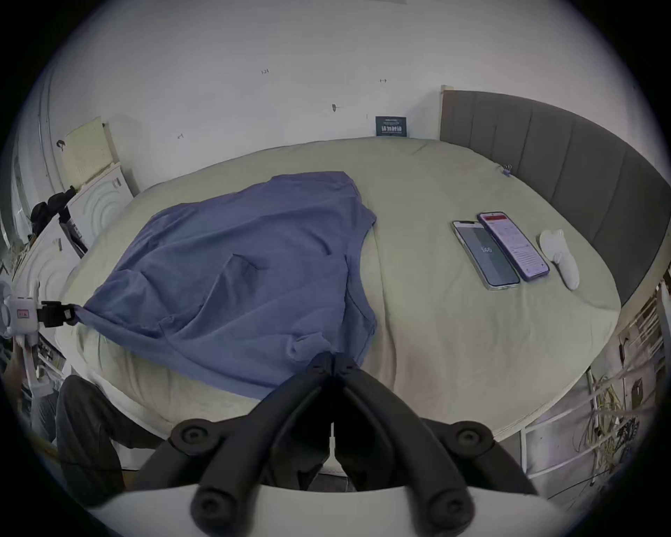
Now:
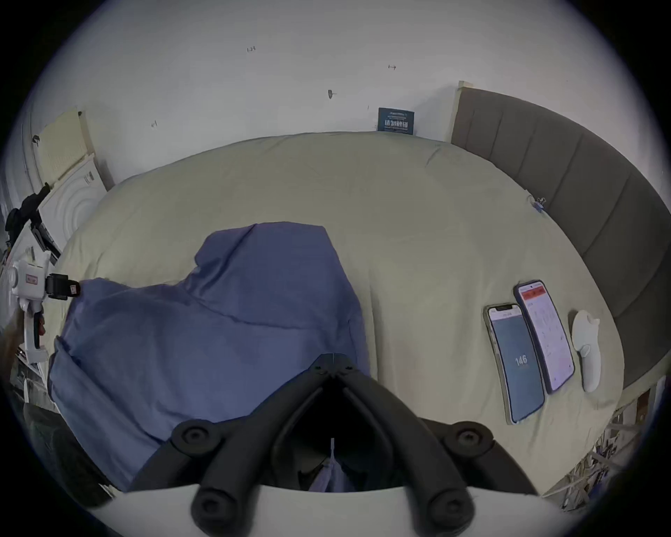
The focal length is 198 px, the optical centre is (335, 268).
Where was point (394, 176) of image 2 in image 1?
[386, 162]
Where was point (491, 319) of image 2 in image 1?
[455, 226]
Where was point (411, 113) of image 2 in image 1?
[403, 119]
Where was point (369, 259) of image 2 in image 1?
[368, 201]
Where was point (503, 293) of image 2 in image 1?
[468, 217]
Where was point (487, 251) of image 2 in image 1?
[454, 196]
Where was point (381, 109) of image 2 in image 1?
[377, 117]
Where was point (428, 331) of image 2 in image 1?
[409, 230]
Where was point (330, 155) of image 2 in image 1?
[338, 153]
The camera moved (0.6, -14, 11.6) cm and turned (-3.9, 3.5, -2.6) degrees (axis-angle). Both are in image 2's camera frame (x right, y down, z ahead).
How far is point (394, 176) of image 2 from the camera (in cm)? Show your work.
In image 1: (386, 162)
Lens distortion: too large to triangulate
Depth ≈ 39.1 cm
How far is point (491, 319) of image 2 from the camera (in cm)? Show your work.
In image 1: (455, 226)
Lens distortion: too large to triangulate
Depth ≈ 18.2 cm
